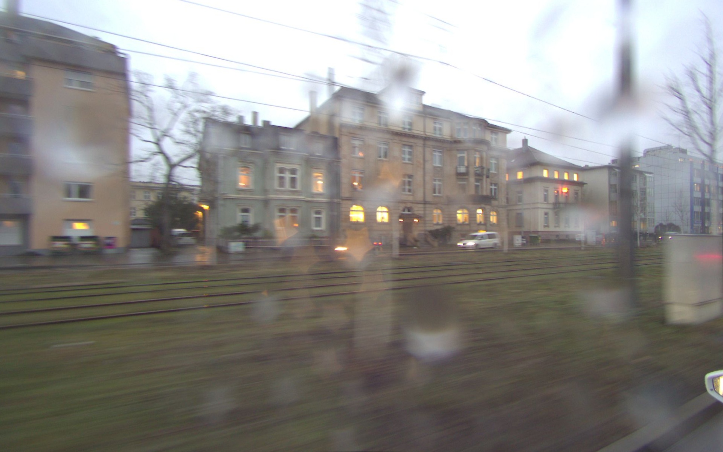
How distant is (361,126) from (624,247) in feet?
21.2

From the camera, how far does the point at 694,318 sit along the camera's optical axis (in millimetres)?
5861

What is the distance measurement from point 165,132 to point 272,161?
10193 millimetres

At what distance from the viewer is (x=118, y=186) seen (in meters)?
29.8

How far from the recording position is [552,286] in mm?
9594

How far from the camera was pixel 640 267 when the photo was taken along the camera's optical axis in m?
13.9

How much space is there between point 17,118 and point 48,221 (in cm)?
728

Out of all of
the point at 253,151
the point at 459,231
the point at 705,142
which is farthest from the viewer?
the point at 459,231

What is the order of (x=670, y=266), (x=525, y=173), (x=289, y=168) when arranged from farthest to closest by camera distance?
(x=525, y=173) → (x=289, y=168) → (x=670, y=266)

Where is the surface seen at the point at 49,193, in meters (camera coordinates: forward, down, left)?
(27.64, -2.51, 23.48)

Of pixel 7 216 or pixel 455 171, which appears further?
pixel 455 171

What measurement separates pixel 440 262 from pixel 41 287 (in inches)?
542

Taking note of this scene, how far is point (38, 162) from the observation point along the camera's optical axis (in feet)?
89.6

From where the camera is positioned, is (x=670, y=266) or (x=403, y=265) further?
(x=403, y=265)

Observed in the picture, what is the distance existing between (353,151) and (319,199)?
6.92 metres

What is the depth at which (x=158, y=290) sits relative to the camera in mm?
9225

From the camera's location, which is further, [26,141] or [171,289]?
[26,141]

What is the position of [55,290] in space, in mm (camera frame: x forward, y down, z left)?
(9502, 1526, 7923)

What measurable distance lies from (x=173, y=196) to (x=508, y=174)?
2080 inches

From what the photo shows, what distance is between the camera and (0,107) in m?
27.3

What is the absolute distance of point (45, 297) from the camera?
8.82 metres

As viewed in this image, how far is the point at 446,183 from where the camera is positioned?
1952 inches

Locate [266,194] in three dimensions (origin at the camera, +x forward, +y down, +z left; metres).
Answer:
(36.25, -3.26, 9.54)
